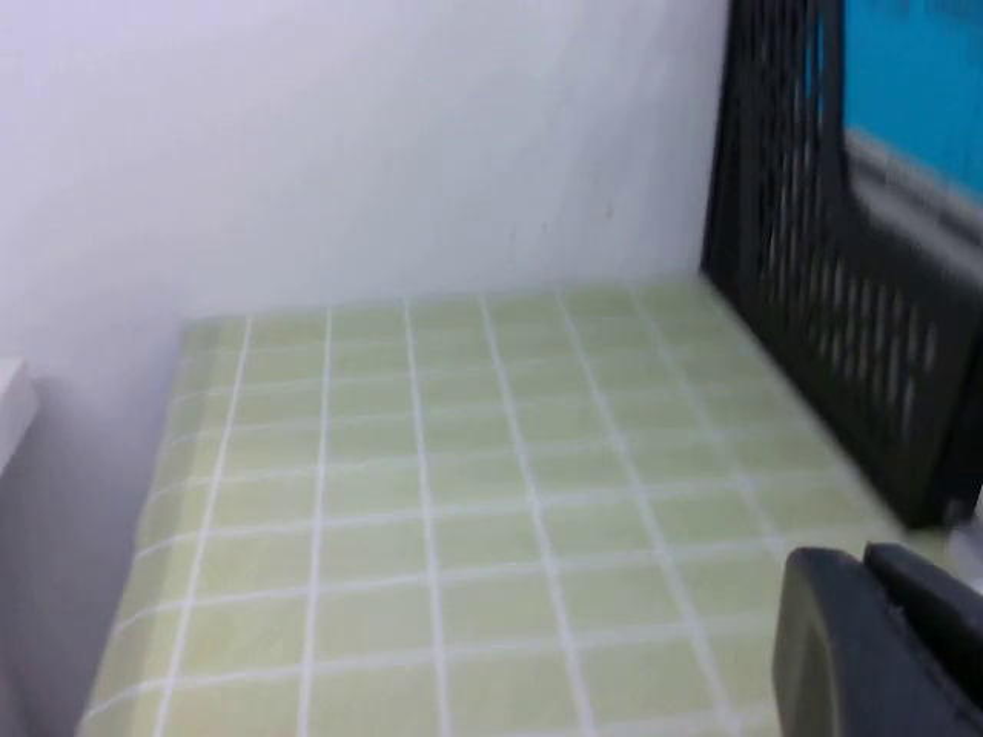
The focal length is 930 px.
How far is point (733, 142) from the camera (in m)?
0.57
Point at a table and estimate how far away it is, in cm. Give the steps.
Pixel: (461, 508)
Edge pixels: (146, 507), (883, 507)
Span in pixels = 883 − 146 = 737 px
Actual span ≈ 33.9 cm
Depth = focal length × actual span ÷ span in pixels = 930 × 33.9 ÷ 737 = 42.8 cm
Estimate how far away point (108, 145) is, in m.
0.54
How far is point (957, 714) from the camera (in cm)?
7.8
